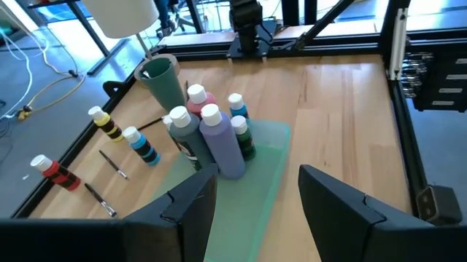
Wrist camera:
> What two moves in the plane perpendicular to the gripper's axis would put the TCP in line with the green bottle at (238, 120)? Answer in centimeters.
0.6 centimeters to the left, then 6.3 centimeters down
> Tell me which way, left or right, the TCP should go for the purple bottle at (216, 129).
left
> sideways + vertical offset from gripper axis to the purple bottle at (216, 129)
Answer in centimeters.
4.0 centimeters to the left, then 6.0 centimeters down
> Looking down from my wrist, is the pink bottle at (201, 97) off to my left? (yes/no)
yes
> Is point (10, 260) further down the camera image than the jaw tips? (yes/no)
yes
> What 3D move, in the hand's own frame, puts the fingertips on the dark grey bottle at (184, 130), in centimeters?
9.0 centimeters to the left, then 6.5 centimeters down, then 24.6 centimeters forward
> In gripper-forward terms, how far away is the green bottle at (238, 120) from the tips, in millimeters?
roughly 296 millimeters
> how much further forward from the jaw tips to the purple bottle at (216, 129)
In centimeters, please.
roughly 23.8 centimeters
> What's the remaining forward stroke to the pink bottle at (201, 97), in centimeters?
roughly 28.8 centimeters
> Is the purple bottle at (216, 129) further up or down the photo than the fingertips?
up
